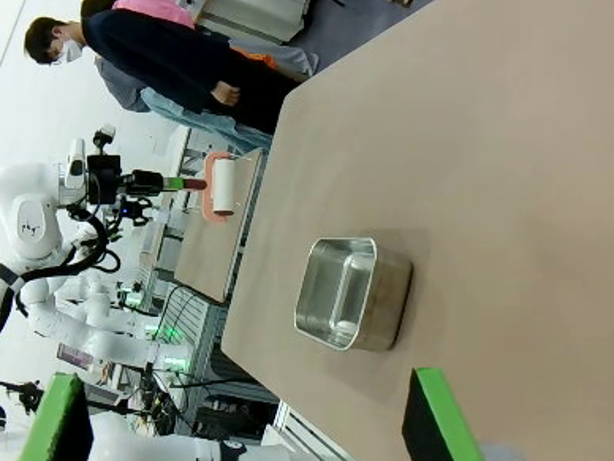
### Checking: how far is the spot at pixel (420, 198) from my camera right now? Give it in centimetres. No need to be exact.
66

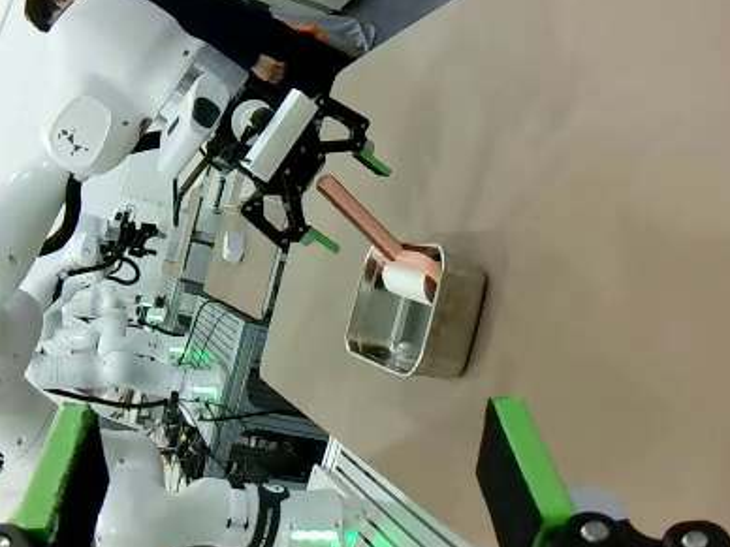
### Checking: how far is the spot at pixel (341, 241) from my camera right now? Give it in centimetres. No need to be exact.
101

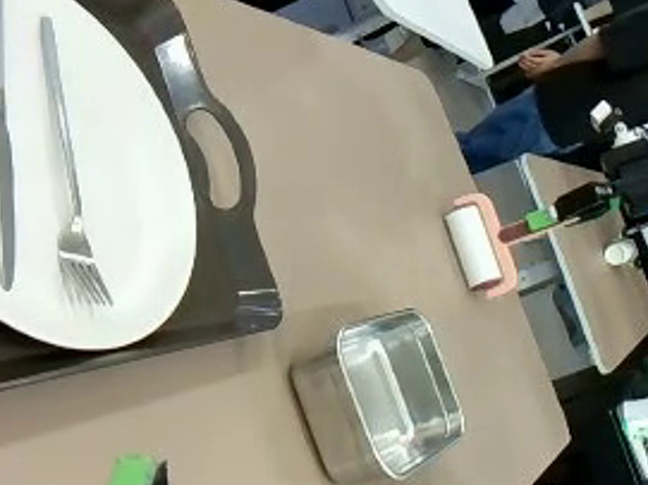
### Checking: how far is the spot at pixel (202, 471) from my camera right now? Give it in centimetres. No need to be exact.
54

